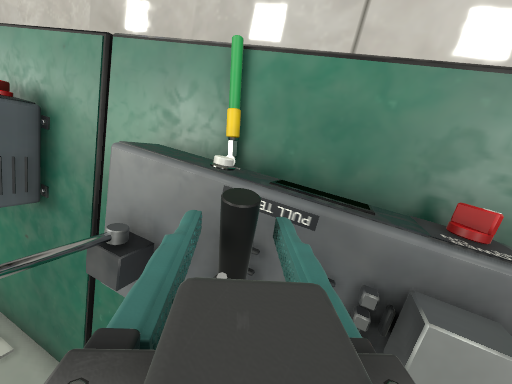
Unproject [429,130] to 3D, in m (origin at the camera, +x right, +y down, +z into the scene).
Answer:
(0.168, -0.059, 0.219)

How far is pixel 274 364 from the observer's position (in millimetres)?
32

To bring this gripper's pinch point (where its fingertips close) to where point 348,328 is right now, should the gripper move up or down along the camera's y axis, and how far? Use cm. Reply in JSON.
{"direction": "down", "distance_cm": 2.3}

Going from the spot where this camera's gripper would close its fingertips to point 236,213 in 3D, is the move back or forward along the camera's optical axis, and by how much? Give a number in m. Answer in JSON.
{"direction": "back", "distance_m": 0.031}

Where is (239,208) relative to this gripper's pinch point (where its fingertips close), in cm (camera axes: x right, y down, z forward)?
(0.3, -1.4, -3.3)

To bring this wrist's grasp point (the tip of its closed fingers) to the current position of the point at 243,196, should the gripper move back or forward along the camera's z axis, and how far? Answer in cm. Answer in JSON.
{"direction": "back", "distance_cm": 2.2}

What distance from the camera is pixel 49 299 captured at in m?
0.525

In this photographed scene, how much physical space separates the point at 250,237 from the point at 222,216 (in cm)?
2.3

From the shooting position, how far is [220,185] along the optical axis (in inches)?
8.72

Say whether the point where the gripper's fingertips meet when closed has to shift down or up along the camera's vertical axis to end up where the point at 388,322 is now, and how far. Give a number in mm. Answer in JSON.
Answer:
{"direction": "down", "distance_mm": 75}

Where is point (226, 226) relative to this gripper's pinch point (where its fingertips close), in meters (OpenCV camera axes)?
(-0.006, -0.002, -0.024)

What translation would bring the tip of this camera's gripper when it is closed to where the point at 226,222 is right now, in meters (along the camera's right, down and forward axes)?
(-0.006, -0.005, -0.025)

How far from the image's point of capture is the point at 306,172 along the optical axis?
10.55 inches

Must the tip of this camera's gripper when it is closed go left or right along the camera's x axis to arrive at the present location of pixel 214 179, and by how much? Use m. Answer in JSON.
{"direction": "left", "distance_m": 0.028}

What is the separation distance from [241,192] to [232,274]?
0.192 feet

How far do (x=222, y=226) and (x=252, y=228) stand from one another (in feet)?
0.063

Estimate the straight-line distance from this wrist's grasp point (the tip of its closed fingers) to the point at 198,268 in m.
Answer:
0.111

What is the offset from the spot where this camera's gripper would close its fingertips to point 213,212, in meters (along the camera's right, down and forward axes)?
(-0.030, -0.003, 0.062)

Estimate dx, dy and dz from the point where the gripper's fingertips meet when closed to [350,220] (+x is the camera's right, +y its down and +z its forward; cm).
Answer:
(8.9, -0.1, 1.5)

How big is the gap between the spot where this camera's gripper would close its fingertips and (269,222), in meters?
0.048
